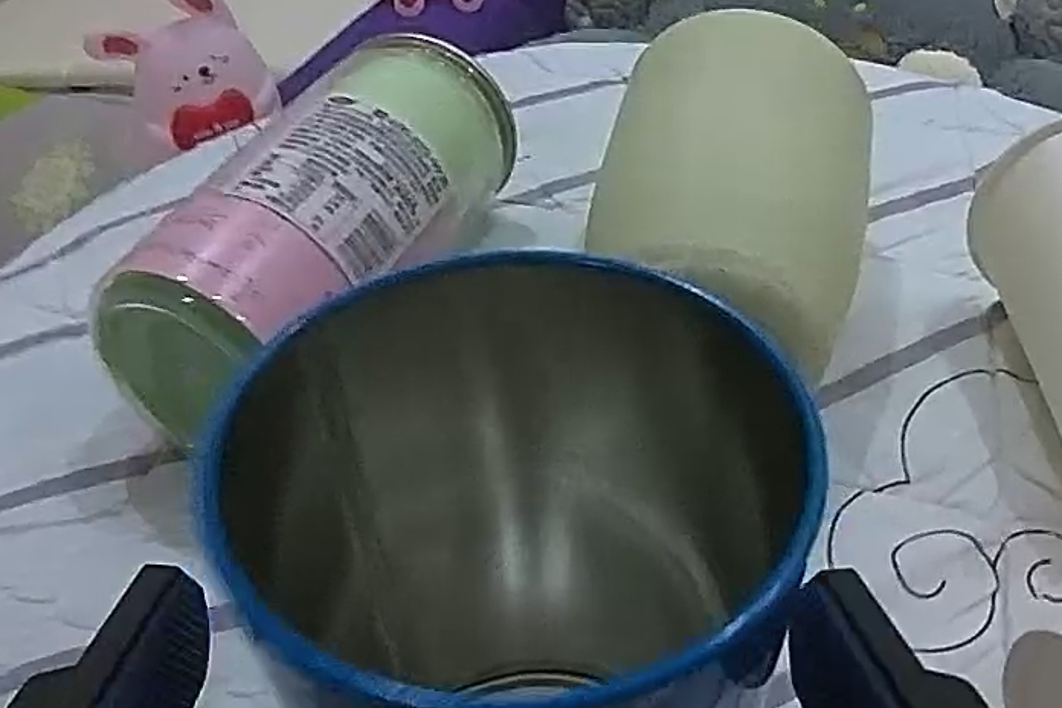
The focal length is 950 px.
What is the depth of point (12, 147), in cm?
101.9
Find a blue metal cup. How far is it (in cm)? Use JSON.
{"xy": [513, 592], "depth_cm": 14.1}
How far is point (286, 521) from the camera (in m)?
0.111
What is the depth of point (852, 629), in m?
0.096
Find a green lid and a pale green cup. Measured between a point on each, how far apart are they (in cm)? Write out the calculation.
Green lid: pixel (186, 357), depth ≈ 20.8 cm
Pale green cup: pixel (734, 180), depth ≈ 21.1 cm
Difference in the image plane ≈ 13.2 cm
Depth difference = 21.1 - 20.8 = 0.3 cm
Total distance = √(difference in the image plane² + depth difference²) = √(13.2² + 0.3²) = 13.2 cm
